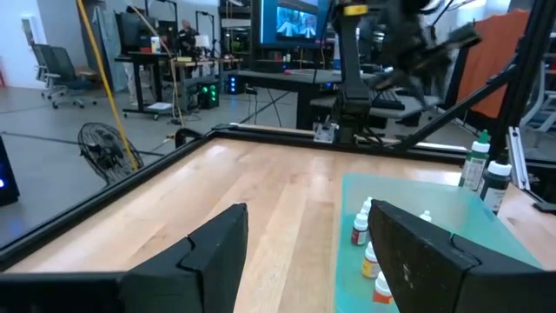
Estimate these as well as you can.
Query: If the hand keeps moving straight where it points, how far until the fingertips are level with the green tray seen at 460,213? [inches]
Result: 11in
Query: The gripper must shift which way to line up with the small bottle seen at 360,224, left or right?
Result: Right
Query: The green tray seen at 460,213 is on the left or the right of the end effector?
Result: Right
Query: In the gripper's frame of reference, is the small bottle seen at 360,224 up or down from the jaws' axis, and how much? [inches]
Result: 6in down
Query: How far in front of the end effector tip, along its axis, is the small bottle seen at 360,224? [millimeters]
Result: 224mm
